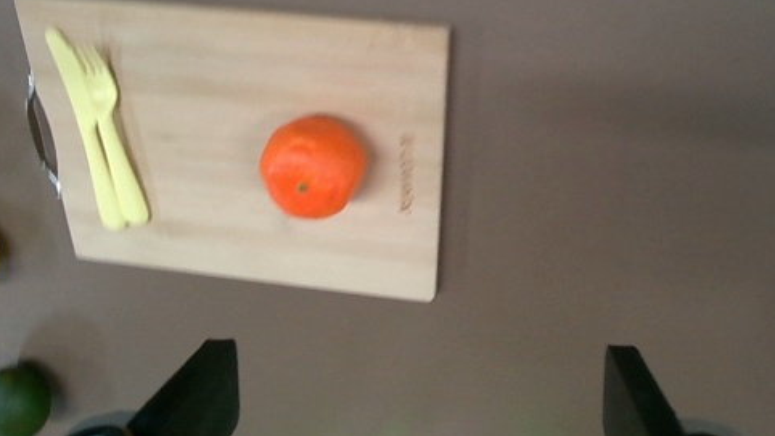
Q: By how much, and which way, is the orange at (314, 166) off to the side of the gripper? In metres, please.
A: 0.09 m to the left
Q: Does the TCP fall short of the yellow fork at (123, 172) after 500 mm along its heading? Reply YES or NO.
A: NO
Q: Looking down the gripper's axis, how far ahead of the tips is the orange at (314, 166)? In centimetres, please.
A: 27 cm
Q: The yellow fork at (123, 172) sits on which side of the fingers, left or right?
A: left
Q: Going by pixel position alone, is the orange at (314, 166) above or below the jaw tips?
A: above
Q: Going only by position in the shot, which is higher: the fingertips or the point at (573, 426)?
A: the fingertips
